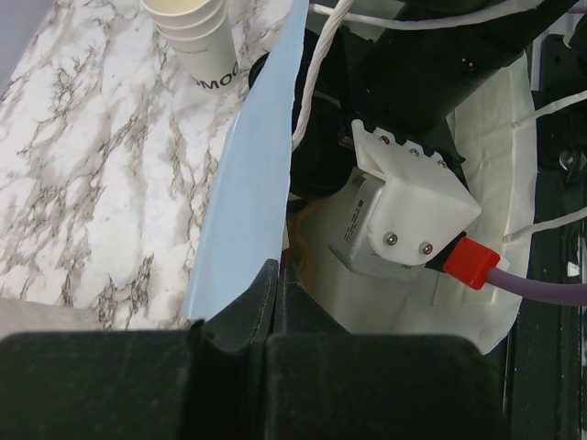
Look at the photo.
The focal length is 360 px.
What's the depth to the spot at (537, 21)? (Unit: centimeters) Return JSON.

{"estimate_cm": 14.4}

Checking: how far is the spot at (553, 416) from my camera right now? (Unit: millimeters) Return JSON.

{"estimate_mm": 344}

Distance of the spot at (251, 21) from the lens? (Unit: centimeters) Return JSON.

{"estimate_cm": 53.8}

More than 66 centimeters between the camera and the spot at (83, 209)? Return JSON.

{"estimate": false}

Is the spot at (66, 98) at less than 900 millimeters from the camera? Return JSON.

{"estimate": true}

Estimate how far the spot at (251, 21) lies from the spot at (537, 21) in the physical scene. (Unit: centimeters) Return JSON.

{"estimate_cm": 48.2}

